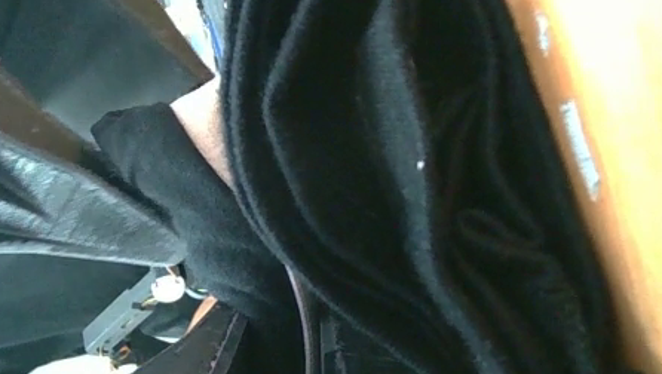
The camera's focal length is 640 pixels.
Question: What's farther from the viewpoint: point (6, 54) or point (55, 238)?
Answer: point (6, 54)

Question: Who is nearer to the camera, point (70, 156) or point (267, 34)?
Answer: point (267, 34)

Question: Which of the two, point (318, 34) or point (201, 137), is further from the camera?
Answer: point (201, 137)

Question: Can you estimate how far point (6, 54) is from point (70, 156)? Report lengths in inches.
Answer: roughly 3.1 in

Question: Measure point (55, 238) to point (331, 350), straight line. Report lengths in inches.
Answer: roughly 3.1 in

Question: distance from point (267, 34) to point (318, 34)? Report lengths in inches.
Answer: roughly 0.4 in

Question: Along the viewing direction, how far away is point (331, 350)? Report lengths in inches.
Answer: roughly 4.1 in

